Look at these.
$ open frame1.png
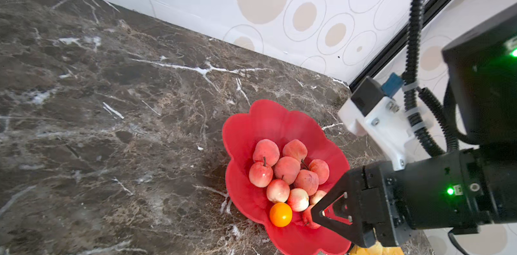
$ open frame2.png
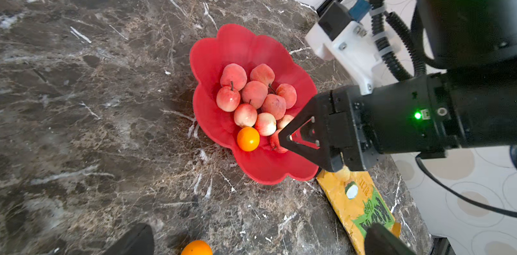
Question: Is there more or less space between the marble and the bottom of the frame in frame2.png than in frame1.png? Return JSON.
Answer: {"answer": "more"}

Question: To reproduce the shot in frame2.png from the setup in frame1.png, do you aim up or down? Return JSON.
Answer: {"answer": "down"}

